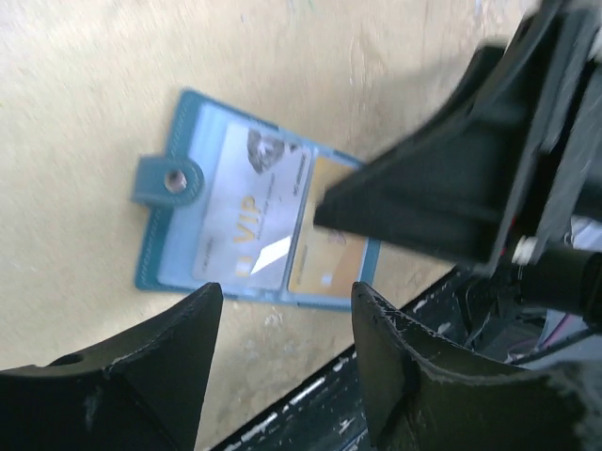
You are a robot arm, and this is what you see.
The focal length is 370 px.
* **jaw tip to the pale card at (246, 211) distance:** 69 mm
* **forward reach from the jaw tips to the blue wallet at (155, 252):** 34 mm
* **left or right from the gripper to the gold card at (329, 258):** right
